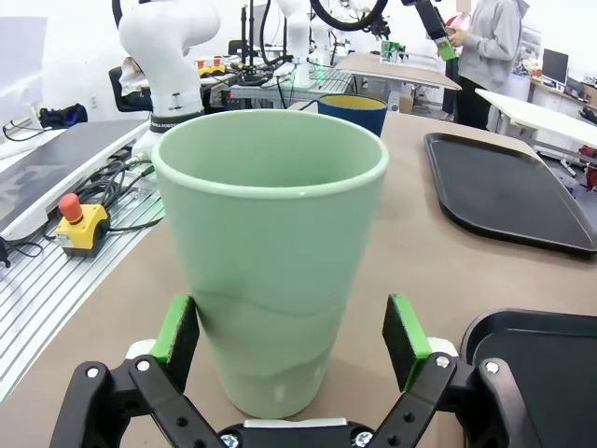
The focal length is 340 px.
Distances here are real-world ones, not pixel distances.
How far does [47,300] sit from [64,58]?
256.9cm

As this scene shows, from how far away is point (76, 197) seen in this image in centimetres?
46.8

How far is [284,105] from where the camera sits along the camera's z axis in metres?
1.663

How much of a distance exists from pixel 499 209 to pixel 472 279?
16.8 cm

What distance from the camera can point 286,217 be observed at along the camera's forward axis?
0.278 ft

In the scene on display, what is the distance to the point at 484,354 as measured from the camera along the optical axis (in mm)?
220

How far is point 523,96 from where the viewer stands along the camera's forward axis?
3040mm

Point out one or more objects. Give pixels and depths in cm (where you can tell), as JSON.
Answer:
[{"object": "blue mug", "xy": [354, 106]}, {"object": "tumbler", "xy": [271, 243], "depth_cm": 9.0}]

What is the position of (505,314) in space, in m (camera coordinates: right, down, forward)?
(0.171, 0.068, 0.239)

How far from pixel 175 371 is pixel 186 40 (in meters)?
0.677

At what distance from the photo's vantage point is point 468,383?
8.7 cm

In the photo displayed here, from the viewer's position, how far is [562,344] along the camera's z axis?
0.219 m

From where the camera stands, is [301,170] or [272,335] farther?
[301,170]

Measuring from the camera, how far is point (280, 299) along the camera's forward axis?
107 millimetres

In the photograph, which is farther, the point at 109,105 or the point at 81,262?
the point at 109,105

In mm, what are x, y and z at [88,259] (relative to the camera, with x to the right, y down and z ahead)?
(-367, 48, 505)

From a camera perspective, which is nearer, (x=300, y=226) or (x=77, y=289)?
(x=300, y=226)

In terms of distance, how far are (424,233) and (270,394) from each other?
26.3 cm
